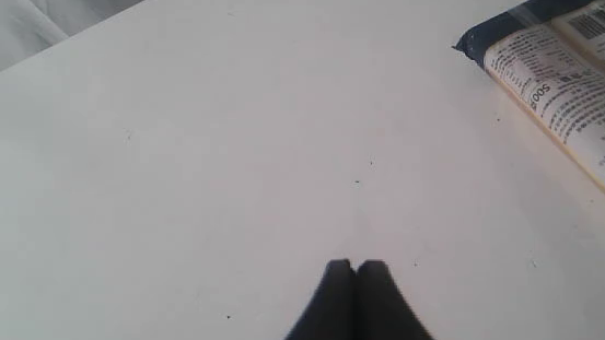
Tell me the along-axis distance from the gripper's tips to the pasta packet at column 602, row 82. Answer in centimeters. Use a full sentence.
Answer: Depth-wise, along the approach, the pasta packet at column 602, row 82 lies in front of the fingers by 15.9 centimeters.
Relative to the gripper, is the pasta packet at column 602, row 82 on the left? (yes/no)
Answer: no
